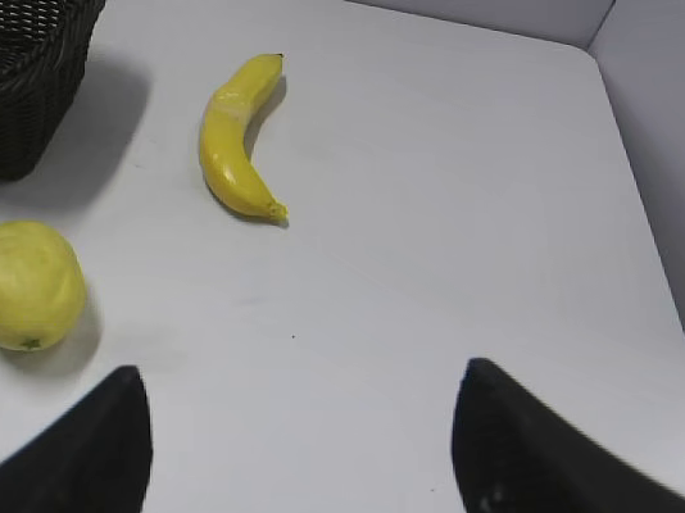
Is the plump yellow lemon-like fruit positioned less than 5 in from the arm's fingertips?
no

